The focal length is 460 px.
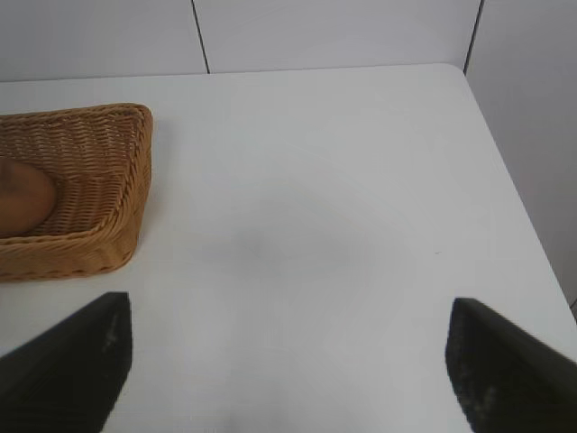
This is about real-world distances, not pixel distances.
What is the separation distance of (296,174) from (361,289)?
0.546 ft

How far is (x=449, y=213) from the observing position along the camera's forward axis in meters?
0.477

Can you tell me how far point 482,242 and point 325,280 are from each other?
0.158 meters

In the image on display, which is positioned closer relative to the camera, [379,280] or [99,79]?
[379,280]

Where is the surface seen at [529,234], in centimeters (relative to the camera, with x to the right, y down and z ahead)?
(23.1, 2.7, 45.3)

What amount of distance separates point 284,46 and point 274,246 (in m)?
0.345

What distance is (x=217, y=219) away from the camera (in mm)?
480

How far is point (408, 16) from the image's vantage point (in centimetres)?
63.8

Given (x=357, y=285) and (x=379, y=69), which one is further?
(x=379, y=69)

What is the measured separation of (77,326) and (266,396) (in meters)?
0.283

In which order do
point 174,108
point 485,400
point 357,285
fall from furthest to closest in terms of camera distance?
1. point 174,108
2. point 357,285
3. point 485,400

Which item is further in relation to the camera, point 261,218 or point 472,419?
point 261,218

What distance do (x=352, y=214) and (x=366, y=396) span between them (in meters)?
0.188

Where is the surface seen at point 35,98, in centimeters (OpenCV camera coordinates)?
(-36.2, -15.2, 66.0)

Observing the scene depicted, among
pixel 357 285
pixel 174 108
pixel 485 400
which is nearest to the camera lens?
pixel 485 400

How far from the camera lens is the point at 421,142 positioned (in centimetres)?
56.1

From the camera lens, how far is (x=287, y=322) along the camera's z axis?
15.56 inches

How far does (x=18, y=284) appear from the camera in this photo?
0.429m

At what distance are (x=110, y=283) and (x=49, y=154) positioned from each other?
17.8cm

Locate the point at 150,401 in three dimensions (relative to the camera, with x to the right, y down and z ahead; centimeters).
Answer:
(-10.7, 14.7, 35.1)

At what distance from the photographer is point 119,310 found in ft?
0.362

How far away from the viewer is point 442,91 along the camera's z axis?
0.640m

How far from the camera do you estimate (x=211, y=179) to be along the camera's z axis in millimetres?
524
